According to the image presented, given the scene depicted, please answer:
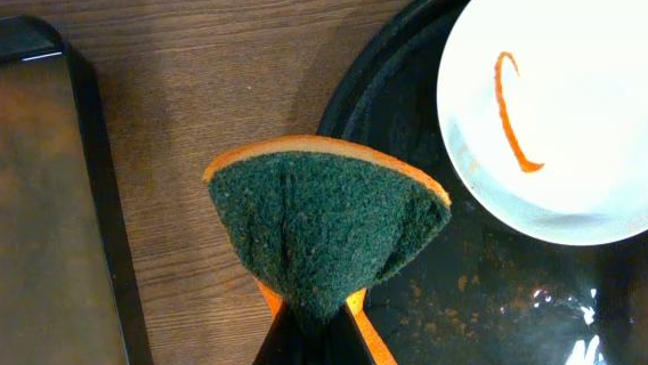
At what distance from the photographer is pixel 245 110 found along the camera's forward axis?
0.250 metres

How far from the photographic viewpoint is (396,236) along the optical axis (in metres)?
0.082

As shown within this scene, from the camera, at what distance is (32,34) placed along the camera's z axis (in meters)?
0.217

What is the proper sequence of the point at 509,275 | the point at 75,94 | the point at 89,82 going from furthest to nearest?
the point at 509,275
the point at 89,82
the point at 75,94

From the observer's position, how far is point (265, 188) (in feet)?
0.256

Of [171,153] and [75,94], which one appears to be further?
[171,153]

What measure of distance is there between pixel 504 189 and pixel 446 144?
0.058 meters

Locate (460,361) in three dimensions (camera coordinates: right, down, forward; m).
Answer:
(0.092, 0.121, 0.250)

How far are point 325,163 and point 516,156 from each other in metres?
0.220

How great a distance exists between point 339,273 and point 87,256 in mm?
231

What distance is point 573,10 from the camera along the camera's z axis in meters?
0.253

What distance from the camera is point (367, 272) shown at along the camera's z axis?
0.260 ft

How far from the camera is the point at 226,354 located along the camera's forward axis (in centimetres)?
24.7

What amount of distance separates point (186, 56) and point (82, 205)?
4.77 inches

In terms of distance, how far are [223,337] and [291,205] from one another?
20.6 cm

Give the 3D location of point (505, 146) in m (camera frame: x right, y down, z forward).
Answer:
(0.123, -0.024, 0.253)

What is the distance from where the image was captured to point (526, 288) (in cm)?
25.3

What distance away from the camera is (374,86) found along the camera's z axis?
0.248 meters

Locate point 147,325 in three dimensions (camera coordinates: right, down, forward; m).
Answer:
(-0.118, 0.096, 0.245)

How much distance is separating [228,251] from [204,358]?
0.243ft

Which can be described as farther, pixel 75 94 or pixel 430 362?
pixel 430 362

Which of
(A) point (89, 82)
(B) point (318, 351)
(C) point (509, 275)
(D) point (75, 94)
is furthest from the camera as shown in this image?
(C) point (509, 275)

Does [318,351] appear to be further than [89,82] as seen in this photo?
No
